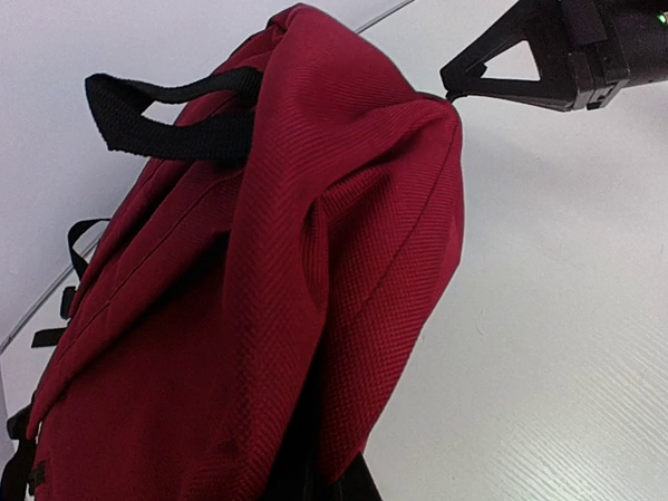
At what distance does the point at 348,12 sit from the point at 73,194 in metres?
0.567

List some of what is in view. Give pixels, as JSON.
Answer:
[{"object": "black carry handle", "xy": [191, 137]}]

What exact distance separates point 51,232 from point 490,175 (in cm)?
61.6

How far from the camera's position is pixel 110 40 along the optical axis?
1.292 ft

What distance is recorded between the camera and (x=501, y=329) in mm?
289

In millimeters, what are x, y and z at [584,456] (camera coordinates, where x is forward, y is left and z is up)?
(215, -190, -157)

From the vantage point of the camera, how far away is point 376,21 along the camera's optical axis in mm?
634

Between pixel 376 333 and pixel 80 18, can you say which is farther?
pixel 80 18

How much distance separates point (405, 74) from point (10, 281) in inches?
27.68

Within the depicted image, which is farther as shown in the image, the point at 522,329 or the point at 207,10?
the point at 207,10

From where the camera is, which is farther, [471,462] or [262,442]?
[471,462]

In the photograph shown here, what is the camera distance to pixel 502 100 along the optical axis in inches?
16.43

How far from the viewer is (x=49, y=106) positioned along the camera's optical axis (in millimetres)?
386

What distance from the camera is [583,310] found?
0.272m

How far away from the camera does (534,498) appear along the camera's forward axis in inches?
8.37

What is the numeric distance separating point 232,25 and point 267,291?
56.2 centimetres

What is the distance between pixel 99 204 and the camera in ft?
1.691

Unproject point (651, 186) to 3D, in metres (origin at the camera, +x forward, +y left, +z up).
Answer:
(0.300, -0.336, 0.064)
